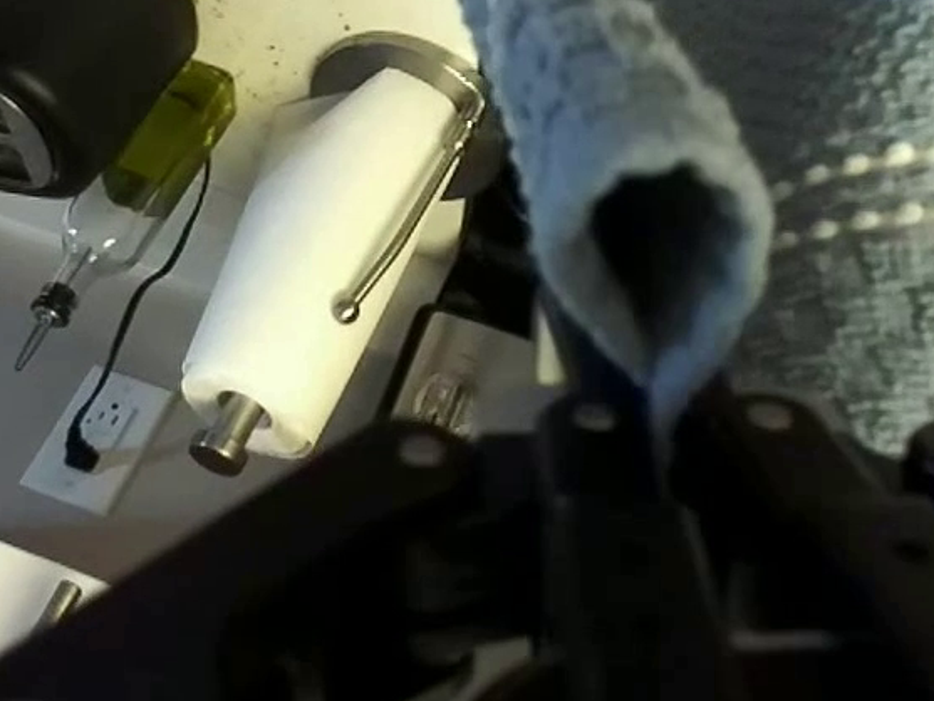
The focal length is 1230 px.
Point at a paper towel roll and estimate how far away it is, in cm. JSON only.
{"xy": [277, 353], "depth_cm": 80.5}
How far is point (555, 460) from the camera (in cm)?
12.2
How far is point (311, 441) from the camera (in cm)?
82.0
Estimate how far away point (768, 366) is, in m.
0.167
